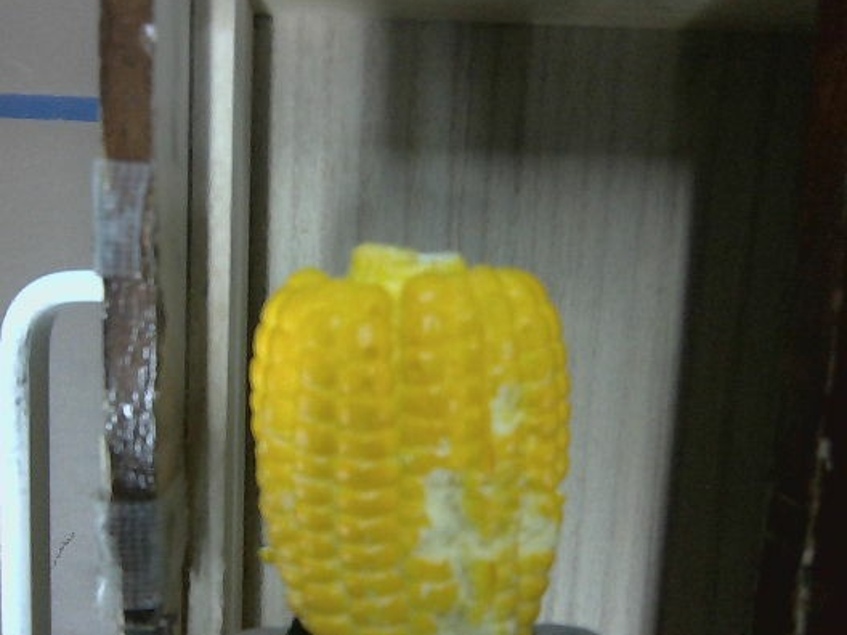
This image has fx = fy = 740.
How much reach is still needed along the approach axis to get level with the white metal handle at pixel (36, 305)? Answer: Roughly 1.4 cm
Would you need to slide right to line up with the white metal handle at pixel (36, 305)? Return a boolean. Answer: False
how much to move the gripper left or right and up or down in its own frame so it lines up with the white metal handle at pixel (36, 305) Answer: 8.1 cm left; 6.1 cm up
